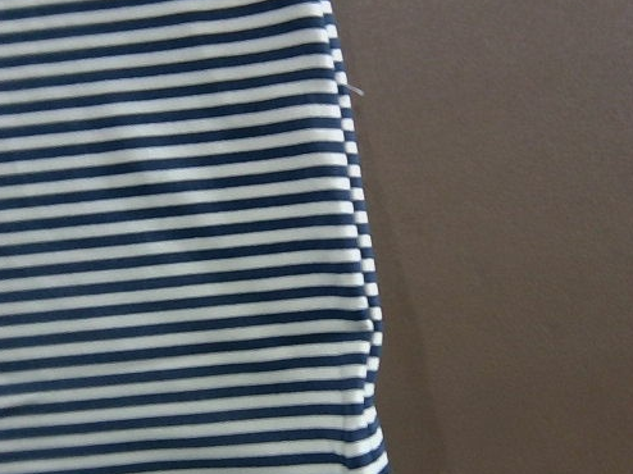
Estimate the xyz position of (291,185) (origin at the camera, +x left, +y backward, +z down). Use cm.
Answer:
(0.7, -16.0, -1.4)

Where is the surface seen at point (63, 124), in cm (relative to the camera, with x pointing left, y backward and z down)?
(6.8, -16.2, -3.0)

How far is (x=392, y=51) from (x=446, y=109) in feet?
0.071

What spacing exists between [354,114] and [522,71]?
4.8 centimetres

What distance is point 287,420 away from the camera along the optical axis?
0.156m

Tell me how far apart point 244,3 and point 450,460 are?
0.137 meters

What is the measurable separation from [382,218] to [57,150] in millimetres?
90

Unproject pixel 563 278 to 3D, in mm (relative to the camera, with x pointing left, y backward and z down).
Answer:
(-68, -163, 11)

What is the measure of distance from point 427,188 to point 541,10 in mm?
58

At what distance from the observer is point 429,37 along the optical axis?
0.164 meters

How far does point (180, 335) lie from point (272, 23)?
0.088 m

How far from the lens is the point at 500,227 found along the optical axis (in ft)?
0.534

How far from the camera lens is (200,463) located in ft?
0.517

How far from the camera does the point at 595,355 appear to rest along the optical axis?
16.2cm

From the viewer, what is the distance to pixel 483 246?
16.3cm

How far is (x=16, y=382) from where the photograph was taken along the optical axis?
0.160 meters

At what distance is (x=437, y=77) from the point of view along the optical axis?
16.4 centimetres

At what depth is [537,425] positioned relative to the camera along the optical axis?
0.531 ft
